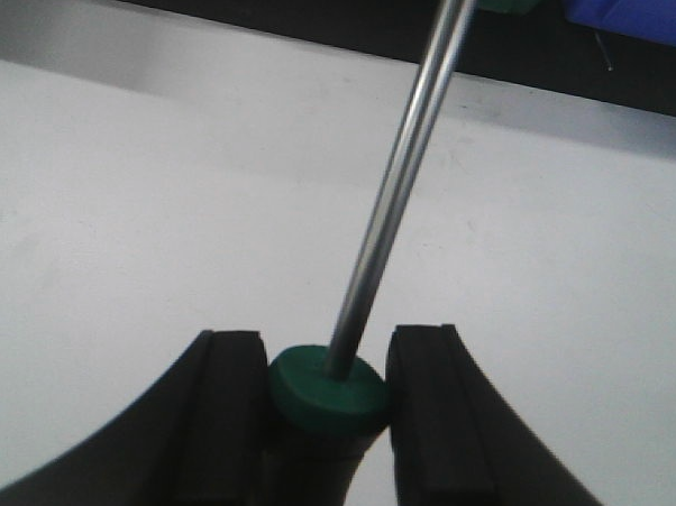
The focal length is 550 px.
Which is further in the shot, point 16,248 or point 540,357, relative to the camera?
point 540,357

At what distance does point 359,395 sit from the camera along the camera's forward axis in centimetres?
9.8

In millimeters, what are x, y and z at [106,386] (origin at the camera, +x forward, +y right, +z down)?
(348, -143, 82)

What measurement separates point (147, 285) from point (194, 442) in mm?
322

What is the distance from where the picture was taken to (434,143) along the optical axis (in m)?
0.507

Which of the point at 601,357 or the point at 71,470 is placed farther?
the point at 601,357

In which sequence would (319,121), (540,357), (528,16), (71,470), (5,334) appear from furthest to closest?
1. (528,16)
2. (319,121)
3. (540,357)
4. (5,334)
5. (71,470)

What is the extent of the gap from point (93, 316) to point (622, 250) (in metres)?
0.440

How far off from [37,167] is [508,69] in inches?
17.35

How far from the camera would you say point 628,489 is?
15.99 inches

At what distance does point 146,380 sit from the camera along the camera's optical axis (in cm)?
35.5

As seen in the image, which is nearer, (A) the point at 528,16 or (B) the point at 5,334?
(B) the point at 5,334

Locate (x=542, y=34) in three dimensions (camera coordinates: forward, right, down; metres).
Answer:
(0.565, 0.209, -0.223)

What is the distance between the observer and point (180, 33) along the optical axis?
489 mm

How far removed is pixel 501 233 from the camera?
18.92 inches

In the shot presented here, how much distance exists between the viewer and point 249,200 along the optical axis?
43.2cm

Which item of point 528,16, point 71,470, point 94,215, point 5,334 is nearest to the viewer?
point 71,470

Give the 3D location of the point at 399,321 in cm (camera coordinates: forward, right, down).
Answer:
(42.0, 4.6, 5.1)

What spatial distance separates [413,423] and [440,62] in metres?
0.062

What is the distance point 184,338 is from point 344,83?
0.277 m

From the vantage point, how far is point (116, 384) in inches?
13.78

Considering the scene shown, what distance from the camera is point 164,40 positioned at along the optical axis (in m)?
0.480

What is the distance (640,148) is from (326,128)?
332 millimetres
